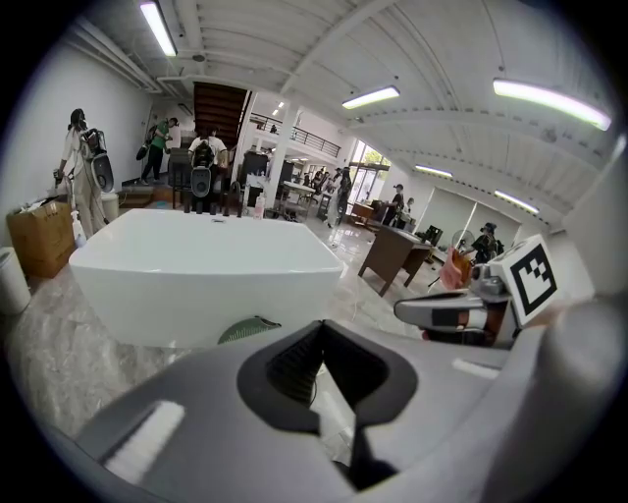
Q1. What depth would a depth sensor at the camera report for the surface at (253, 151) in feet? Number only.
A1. 9.0

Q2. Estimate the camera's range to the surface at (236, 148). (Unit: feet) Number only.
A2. 8.6

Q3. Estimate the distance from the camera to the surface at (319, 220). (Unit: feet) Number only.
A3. 12.9

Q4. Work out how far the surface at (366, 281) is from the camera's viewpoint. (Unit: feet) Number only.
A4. 6.2

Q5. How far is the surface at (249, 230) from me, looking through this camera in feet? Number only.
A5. 3.5

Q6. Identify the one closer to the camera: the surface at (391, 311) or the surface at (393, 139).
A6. surface at (391, 311)

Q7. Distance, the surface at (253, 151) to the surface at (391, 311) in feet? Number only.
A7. 12.4

